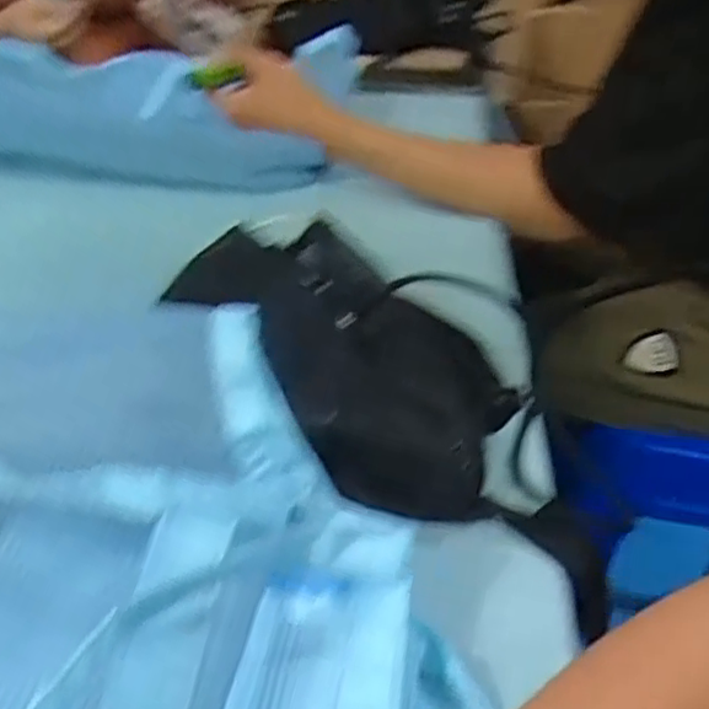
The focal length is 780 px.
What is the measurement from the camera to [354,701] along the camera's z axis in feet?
0.996

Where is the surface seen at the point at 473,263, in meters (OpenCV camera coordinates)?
(0.105, -0.080, 0.705)

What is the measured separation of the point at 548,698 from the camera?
0.276 m

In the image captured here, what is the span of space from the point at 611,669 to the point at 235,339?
8.80 inches

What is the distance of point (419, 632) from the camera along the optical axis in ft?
1.096

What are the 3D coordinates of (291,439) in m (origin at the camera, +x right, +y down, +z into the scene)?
(-0.032, 0.043, 0.392)

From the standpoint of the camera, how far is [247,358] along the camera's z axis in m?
0.390

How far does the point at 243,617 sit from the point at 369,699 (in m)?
0.064

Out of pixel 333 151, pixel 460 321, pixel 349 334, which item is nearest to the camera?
pixel 349 334

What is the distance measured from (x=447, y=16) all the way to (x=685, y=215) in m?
0.948

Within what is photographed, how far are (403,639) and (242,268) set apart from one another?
0.976 feet

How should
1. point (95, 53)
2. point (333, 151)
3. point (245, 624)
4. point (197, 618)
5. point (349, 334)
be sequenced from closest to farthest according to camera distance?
point (197, 618)
point (245, 624)
point (349, 334)
point (333, 151)
point (95, 53)

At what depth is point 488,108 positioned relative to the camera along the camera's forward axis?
99.9 cm

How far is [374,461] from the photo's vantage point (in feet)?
1.310

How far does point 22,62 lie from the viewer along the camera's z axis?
3.014 ft

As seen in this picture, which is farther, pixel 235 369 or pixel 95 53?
pixel 95 53

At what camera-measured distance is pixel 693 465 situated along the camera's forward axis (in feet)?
2.480

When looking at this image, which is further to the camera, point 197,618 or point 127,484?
point 127,484

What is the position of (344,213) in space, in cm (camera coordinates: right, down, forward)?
(-1.0, -13.0, 73.0)

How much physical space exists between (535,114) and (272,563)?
957 millimetres

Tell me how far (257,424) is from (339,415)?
0.140ft

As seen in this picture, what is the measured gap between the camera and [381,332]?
45.8 cm

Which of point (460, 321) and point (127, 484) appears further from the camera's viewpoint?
point (460, 321)
